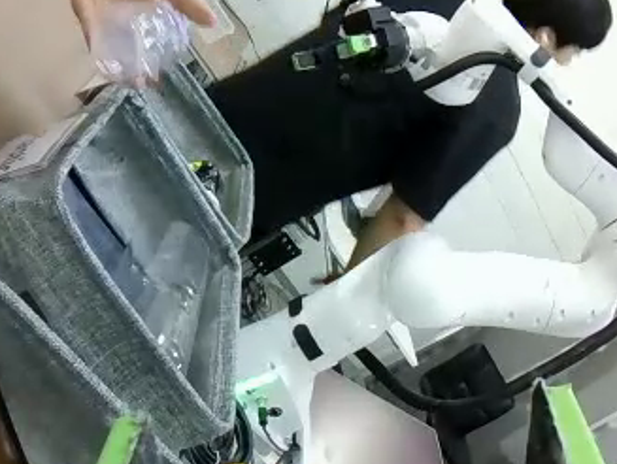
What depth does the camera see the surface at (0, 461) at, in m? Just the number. 0.326
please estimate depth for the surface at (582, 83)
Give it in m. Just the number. 3.365
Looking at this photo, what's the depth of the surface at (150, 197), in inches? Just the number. 26.6
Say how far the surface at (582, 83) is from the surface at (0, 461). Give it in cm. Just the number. 355.7
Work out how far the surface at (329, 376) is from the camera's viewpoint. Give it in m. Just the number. 1.287
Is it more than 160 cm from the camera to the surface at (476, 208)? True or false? True
